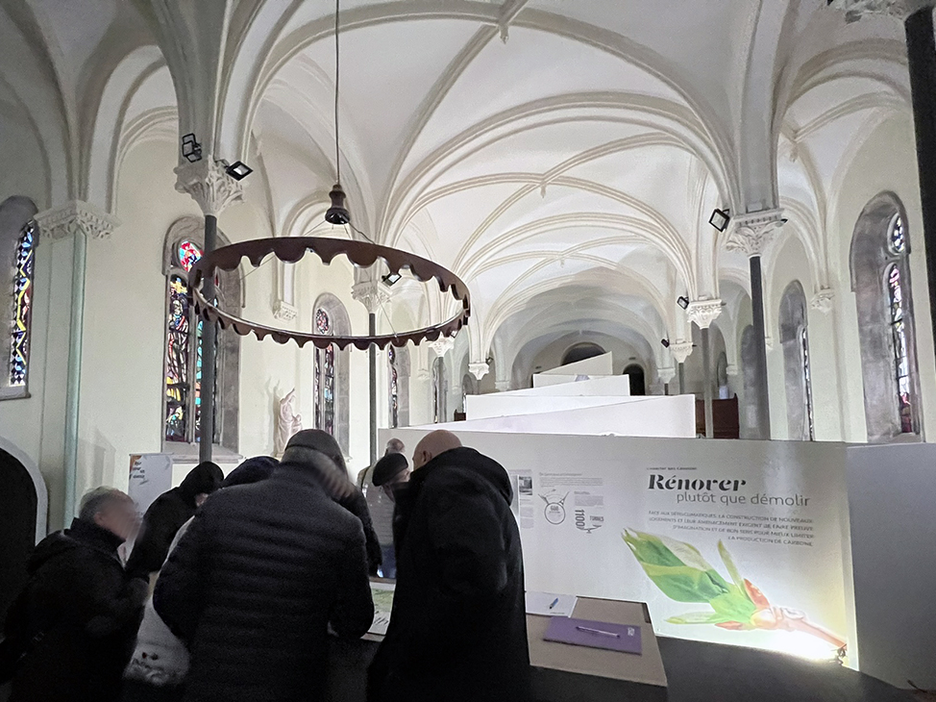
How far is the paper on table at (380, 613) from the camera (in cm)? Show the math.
Edge pixels: (382, 584), (379, 635)
Real span: about 22.9 cm
Span in the image = sqrt((382 - 379)^2 + (635 - 584)^2) = 51 px
Focal length: about 550 px
Depth = focal length * real span / span in the image = 550 * 22.9 / 51 = 247.0 cm
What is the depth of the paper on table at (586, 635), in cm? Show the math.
Edge pixels: (547, 627), (641, 641)
Real span: about 35.3 cm
Span in the image = sqrt((641 - 547)^2 + (641 - 627)^2) = 95 px
Depth = focal length * real span / span in the image = 550 * 35.3 / 95 = 204.4 cm
